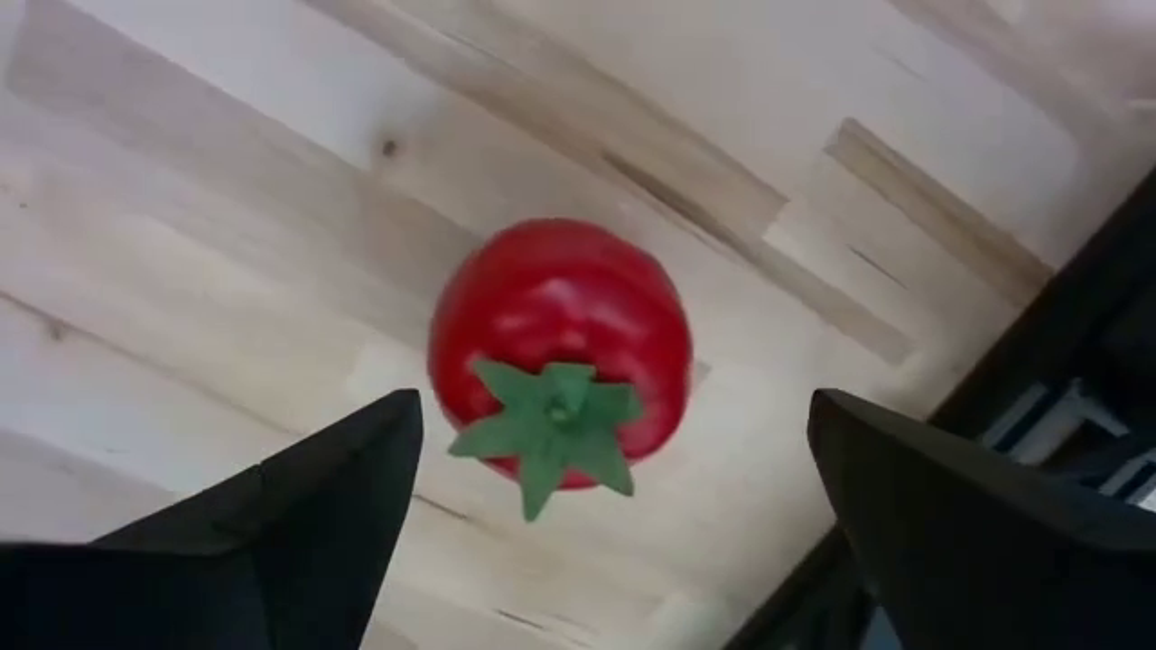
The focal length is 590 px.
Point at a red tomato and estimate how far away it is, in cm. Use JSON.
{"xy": [560, 297], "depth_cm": 13.1}
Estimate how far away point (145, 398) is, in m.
0.193
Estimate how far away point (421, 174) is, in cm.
17.1
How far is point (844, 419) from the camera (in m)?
0.096
